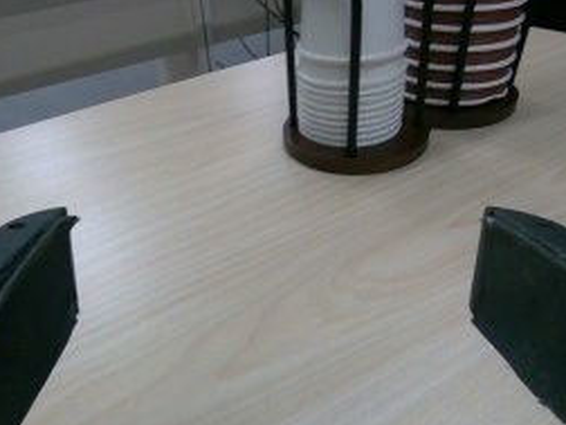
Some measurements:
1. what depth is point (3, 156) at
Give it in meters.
The camera is 0.377m from point (3, 156).
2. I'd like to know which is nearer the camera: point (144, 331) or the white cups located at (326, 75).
Point (144, 331) is the nearer one.
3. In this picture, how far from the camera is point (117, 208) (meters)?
It's about 0.312m away.
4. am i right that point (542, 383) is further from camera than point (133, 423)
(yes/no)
No
